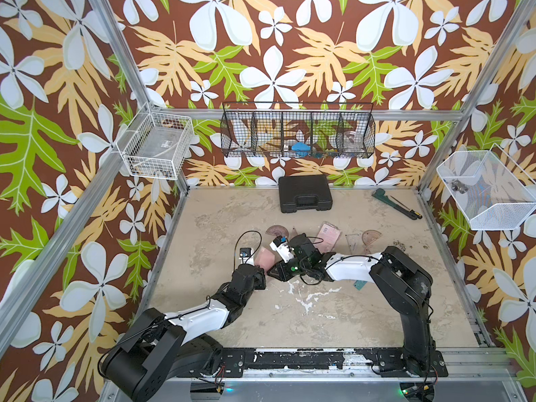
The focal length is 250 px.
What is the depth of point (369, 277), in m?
0.539
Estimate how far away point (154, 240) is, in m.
1.012
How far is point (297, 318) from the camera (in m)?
0.848
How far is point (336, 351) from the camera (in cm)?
78.6
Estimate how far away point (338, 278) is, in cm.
67.4
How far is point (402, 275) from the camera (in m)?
0.558
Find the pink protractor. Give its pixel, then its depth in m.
(368, 236), 1.053 m
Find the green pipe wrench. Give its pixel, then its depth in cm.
(379, 193), 119.5 cm
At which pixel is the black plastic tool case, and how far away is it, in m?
(296, 192), 1.171 m
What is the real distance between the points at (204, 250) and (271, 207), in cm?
34.7
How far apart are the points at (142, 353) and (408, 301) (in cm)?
51.5
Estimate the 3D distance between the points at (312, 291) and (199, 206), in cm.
65.7
